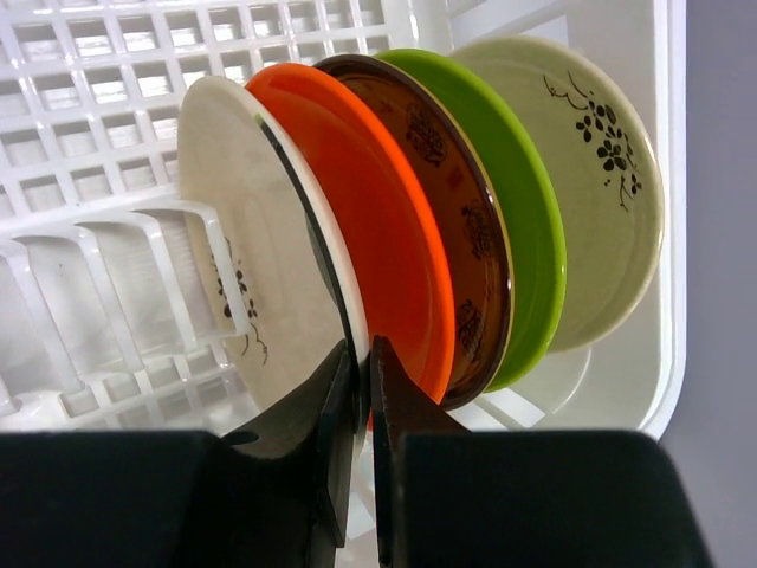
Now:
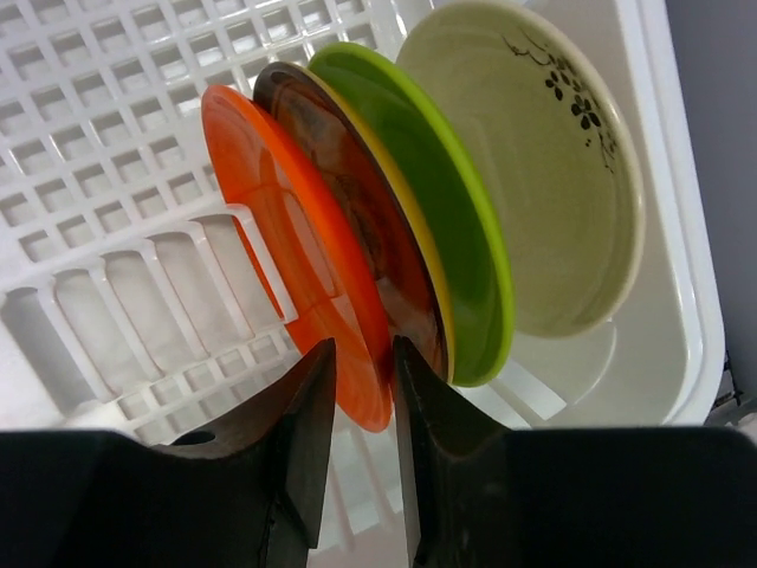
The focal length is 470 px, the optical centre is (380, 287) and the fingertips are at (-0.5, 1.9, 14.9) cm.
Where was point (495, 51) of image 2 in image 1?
[529, 89]
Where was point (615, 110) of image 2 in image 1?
[653, 158]
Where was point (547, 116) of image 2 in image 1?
[569, 154]
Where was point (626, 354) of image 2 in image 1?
[602, 371]
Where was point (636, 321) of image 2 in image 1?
[618, 342]
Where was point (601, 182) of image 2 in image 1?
[614, 218]
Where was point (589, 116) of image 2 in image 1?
[615, 160]
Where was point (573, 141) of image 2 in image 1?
[591, 179]
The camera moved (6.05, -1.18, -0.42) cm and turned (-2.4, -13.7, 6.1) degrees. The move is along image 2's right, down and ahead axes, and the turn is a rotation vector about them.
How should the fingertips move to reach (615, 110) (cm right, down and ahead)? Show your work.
Same point in image 1: (653, 158)
Lens distortion: small
Corrected for the turn = (653, 158) rotated by (2.4, 13.7, -6.1) degrees = (816, 67)
Disparity in x = 816 − 615 = 201 px
Pixels from centre = 816 − 380 = 436 px
Depth = (focal length × move right − pixels from centre × move ahead) ÷ disparity = (470 × 6.05 − 436 × (-0.42)) ÷ 201 = (2843.5 − (-183.12)) ÷ 201 = 3026.62 ÷ 201 = 15.1 cm
Right of the camera = (x − centre x) × depth ÷ focal length = (615 − 380) × 15.1 ÷ 470 = 7.5 cm
Down from the camera = (y − centre y) × depth ÷ focal length = (110 − 287) × 15.1 ÷ 470 = -5.7 cm
Offset = (right, down, depth) − fingertips = (7.5, -5.7, 15.1) − (-0.5, 1.9, 14.9) = (8.0, -7.6, 0.2) cm
Between the fingers? no
